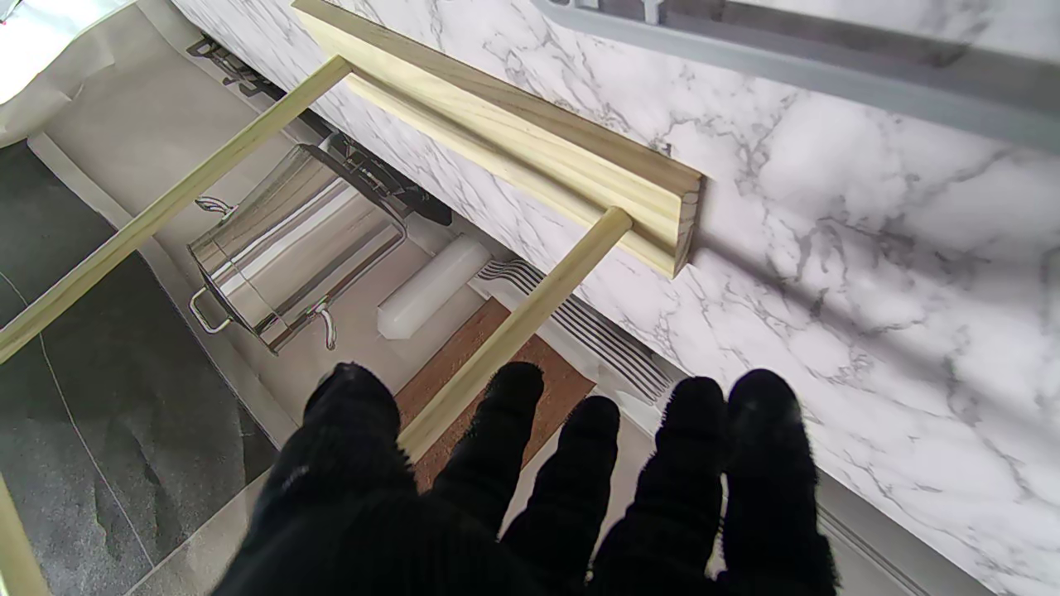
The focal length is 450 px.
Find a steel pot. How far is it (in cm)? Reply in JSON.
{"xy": [310, 230], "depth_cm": 64.5}
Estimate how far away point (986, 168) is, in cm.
11.4
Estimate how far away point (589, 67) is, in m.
0.189
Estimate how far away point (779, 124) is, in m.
0.147
